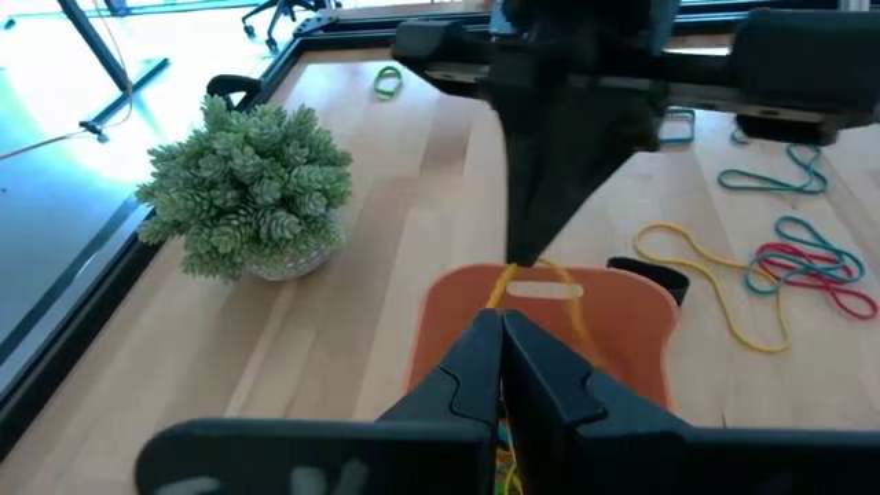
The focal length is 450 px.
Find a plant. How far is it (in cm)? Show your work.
Pixel: (249, 187)
Endpoints: (150, 181), (345, 201)
Apparent span = √((345 - 150)² + (201 - 181)²) = 196 px
True span ≈ 13.3 cm
Distance = focal length × true span / apparent span = 450 × 13.3 / 196 = 30.5 cm
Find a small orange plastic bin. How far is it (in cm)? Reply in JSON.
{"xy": [630, 310], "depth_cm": 27.3}
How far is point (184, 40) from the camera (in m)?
3.259
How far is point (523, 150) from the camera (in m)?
0.192
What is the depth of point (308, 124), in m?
0.329
